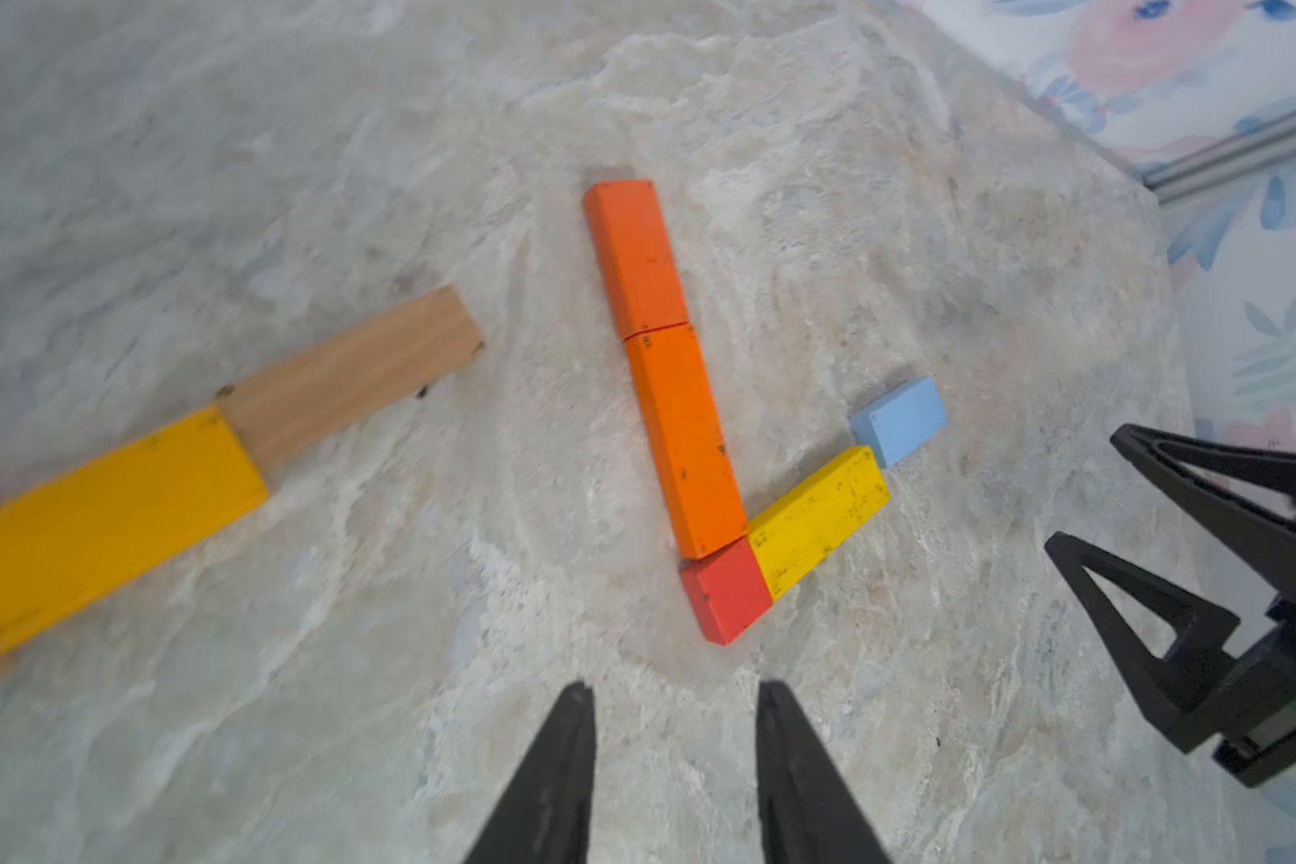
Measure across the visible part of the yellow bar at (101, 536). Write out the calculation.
True size ≈ 2.9 cm
Edges: (68, 474), (127, 582)
Size in the image = √((127 - 68)² + (582 - 474)²) = 123 px
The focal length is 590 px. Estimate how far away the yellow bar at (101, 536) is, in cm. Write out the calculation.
Distance from the camera = focal length · true size / size in the image = 590 · 2.9 / 123 = 13.9 cm
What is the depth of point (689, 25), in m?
0.303
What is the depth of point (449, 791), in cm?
19.0
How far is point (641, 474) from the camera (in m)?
0.245
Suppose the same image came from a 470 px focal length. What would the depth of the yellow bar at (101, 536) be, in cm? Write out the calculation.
Distance from the camera = focal length · true size / size in the image = 470 · 2.9 / 123 = 11.1 cm
